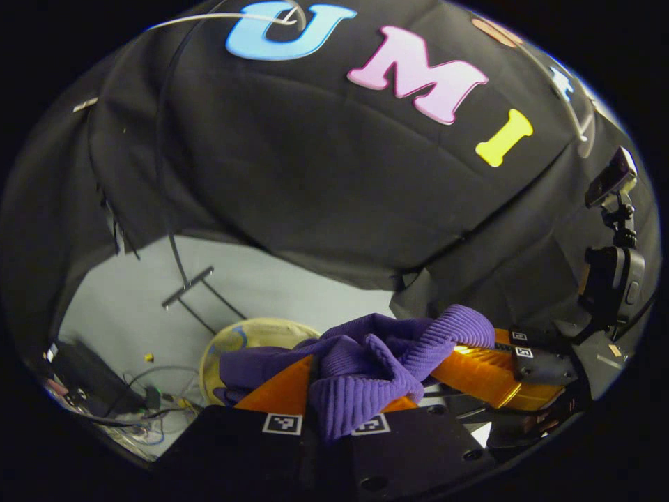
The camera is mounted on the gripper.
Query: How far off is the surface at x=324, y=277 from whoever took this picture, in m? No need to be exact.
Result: Roughly 1.04 m from the viewpoint.
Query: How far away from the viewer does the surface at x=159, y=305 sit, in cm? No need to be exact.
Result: The camera is 61 cm from the surface at x=159, y=305.
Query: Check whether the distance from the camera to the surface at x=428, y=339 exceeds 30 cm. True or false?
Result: false
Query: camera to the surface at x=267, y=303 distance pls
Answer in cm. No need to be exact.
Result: The surface at x=267, y=303 sits about 85 cm away.
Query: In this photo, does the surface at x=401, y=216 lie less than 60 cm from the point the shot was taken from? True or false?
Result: false
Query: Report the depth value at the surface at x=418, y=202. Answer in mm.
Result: Maybe 686 mm.
